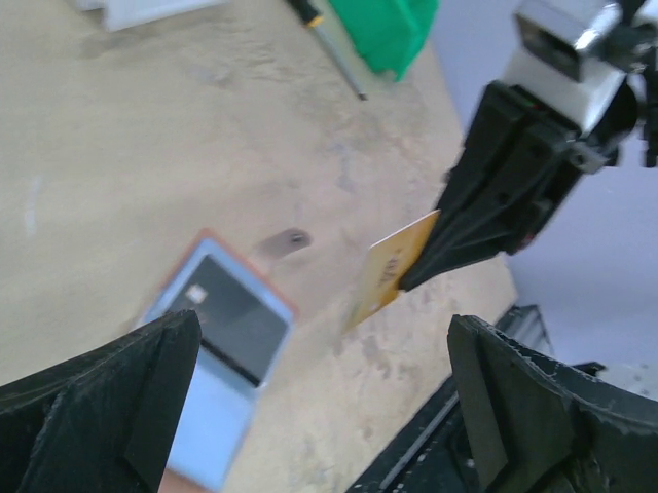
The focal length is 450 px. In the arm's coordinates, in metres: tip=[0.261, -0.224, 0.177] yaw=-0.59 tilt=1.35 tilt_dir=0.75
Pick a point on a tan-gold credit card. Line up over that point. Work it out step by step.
Tan-gold credit card: at (392, 256)
Going straight down, the gripper lands at: (121, 370)
Offset right in the picture ≈ 0.081 m
Offset up in the picture ≈ 0.058 m
Picture right, in the arm's axes = (cos(yaw), sin(yaw)) = (cos(-0.59), sin(-0.59)) = (0.831, -0.556)
Picture up, in the arm's axes = (-sin(yaw), cos(yaw)) = (0.556, 0.831)
Move = offset right × picture right + offset up × picture up = 0.081 × (0.831, -0.556) + 0.058 × (0.556, 0.831) = (0.100, 0.003) m
New position = tip + move = (0.261, -0.224) + (0.100, 0.003) = (0.361, -0.221) m
Distance to move = √(0.100² + 0.003²) = 0.100 m
Already lined up (within 0.02 m)? 0.100 ≥ 0.02, so no
